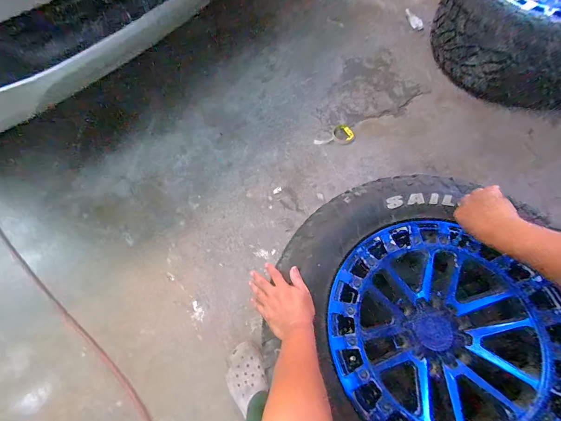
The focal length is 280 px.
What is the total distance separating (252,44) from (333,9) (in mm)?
517

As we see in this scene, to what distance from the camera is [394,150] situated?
1062 millimetres

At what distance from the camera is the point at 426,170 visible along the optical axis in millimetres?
1002

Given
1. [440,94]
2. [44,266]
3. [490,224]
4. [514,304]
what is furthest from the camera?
[440,94]

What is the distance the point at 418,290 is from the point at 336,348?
23.7 cm

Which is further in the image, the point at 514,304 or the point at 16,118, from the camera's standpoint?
the point at 16,118

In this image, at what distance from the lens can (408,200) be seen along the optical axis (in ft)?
2.138

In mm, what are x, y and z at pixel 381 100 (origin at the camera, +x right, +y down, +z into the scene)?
(417, -453, 1138)

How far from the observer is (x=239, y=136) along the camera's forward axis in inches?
45.13

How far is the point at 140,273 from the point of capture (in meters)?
0.926

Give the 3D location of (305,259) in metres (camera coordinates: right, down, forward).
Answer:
(0.056, 0.108, 0.614)

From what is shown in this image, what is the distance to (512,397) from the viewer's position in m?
0.507

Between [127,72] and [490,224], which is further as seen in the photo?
[127,72]

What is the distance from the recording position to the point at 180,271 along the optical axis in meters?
0.913

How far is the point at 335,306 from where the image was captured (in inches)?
23.06

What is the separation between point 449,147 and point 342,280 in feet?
2.670

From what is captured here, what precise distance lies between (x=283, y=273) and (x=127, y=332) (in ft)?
1.863

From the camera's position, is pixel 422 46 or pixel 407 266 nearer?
pixel 407 266

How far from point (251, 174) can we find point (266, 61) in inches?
25.27

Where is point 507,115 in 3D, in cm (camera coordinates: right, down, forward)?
(84.4, -35.5, 102.7)

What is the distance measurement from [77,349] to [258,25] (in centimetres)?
149.9

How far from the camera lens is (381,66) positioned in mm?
1238

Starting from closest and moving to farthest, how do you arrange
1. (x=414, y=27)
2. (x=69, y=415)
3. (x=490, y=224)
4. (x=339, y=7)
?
(x=490, y=224), (x=69, y=415), (x=414, y=27), (x=339, y=7)
